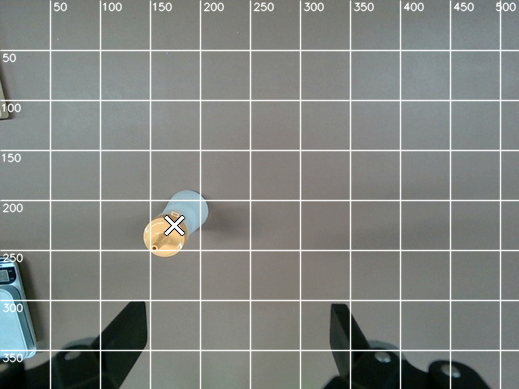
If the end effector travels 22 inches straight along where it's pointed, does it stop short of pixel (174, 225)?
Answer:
Nope.
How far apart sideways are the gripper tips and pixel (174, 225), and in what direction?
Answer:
3.8 inches to the left.
